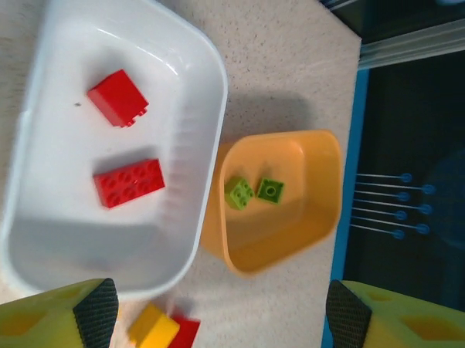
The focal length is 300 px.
> Shifting the green brick seen at (239,192) which way, left or right in the camera view, would widen the horizontal gap between it and the small red studded plastic brick seen at (115,96)?
Right
> Starting at the small red studded plastic brick seen at (115,96) in the picture, which horizontal direction leads toward the green brick seen at (239,192), right or left?
Right
